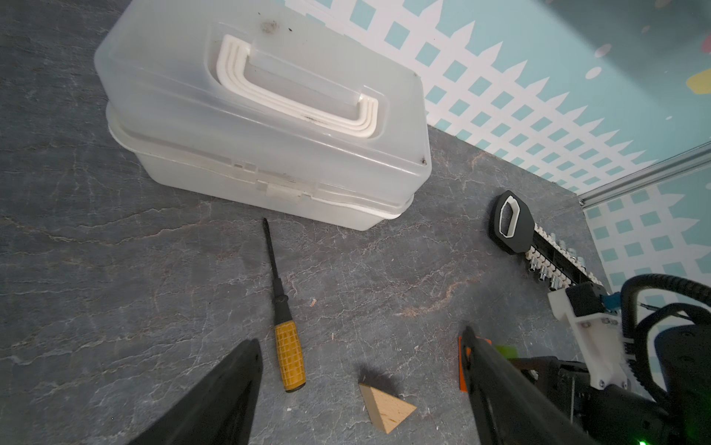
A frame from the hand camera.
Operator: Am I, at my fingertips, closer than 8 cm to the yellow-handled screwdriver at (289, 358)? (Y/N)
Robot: N
